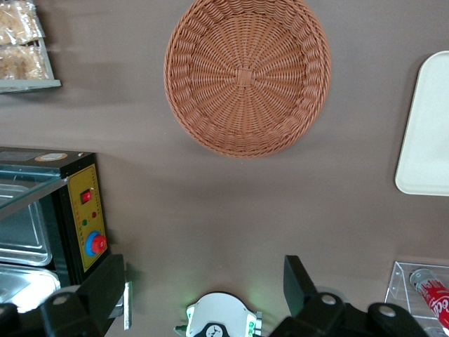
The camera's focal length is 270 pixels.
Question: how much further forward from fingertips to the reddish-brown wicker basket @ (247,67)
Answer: 0.385 m.

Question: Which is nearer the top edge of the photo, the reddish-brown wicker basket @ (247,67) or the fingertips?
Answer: The reddish-brown wicker basket @ (247,67).

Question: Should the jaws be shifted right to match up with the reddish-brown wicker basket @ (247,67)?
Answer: Yes.

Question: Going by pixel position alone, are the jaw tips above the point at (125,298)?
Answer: Yes.

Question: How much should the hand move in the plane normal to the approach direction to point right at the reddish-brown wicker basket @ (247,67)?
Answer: Right 0.054 m, up 0.189 m.

